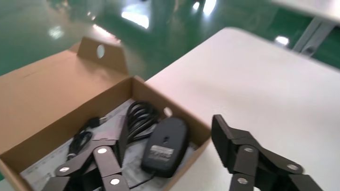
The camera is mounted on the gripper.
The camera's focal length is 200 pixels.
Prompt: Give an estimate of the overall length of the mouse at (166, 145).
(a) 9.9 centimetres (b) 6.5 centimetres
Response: (a) 9.9 centimetres

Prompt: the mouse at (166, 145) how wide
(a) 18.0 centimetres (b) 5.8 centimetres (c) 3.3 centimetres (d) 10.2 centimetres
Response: (b) 5.8 centimetres

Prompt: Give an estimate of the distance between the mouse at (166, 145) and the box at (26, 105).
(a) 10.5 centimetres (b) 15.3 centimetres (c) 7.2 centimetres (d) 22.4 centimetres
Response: (d) 22.4 centimetres

